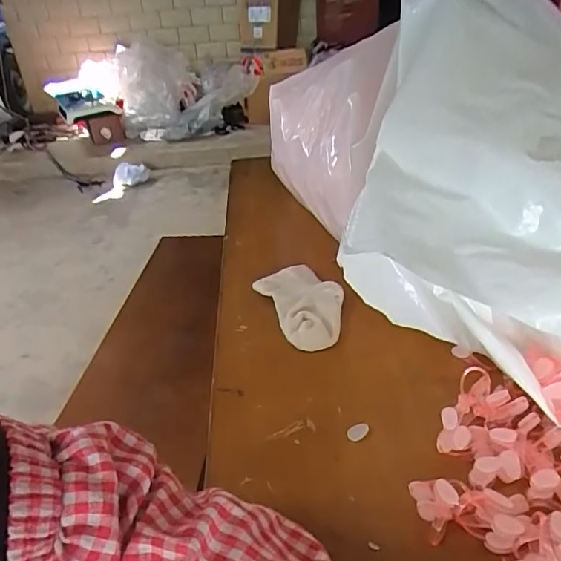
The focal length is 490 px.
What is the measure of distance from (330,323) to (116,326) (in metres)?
0.57

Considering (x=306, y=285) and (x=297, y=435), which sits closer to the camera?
(x=297, y=435)

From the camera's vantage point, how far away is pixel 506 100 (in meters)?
0.32

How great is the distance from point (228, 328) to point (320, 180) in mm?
178

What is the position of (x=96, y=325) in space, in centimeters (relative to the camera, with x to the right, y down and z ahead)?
(-62.4, 15.2, 167.3)

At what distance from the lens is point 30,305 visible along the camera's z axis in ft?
5.78

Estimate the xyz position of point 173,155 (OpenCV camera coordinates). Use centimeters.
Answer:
(-53.3, -62.2, 245.8)

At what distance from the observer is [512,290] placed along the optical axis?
0.882 feet

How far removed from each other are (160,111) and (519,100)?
256.1 cm

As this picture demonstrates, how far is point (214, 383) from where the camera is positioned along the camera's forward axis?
0.41 metres

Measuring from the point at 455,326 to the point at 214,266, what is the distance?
0.73 metres

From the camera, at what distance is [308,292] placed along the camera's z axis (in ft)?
1.61

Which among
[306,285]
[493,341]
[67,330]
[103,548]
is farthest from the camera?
[67,330]

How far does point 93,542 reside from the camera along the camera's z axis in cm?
21.6

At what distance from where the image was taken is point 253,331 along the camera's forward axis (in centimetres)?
46.7

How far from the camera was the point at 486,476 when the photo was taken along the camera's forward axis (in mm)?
316

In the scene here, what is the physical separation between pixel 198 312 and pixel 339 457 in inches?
24.46

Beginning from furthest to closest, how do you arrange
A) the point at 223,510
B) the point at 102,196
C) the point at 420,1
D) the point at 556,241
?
the point at 102,196, the point at 420,1, the point at 556,241, the point at 223,510

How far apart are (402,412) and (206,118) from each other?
2.65m

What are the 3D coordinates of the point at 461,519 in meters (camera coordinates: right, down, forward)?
(0.109, 0.143, 0.297)

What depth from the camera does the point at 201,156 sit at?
2.50 metres

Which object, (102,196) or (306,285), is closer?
(306,285)

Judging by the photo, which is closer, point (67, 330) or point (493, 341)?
point (493, 341)
